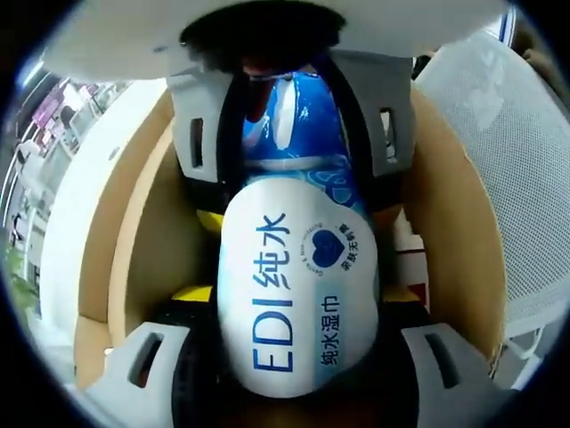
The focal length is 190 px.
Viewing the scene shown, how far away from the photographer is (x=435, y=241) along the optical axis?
0.10 meters

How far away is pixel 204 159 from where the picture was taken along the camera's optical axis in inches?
3.22

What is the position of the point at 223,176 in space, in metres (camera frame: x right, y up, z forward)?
(-0.035, 0.016, 0.090)

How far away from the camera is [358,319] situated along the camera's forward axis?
2.76 inches

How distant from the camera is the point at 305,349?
0.211 ft

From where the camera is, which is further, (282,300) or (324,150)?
(324,150)

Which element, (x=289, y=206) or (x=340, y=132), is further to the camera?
(x=340, y=132)

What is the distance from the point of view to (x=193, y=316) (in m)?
0.07

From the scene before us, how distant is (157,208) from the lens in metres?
0.07

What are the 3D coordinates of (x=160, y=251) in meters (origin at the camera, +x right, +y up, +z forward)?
(-0.065, -0.022, 0.074)

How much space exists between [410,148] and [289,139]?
7.7cm

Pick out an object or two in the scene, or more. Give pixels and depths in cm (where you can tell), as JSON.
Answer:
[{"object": "open cardboard shoe box", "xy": [134, 241], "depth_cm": 5.8}, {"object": "white mesh chair", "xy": [508, 134]}]

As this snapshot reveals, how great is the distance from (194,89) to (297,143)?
0.251 ft

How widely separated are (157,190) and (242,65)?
6.8cm

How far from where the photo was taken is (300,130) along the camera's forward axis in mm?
123

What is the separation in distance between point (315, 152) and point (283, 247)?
0.07 m

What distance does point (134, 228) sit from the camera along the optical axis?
0.06 m

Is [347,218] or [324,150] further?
[324,150]
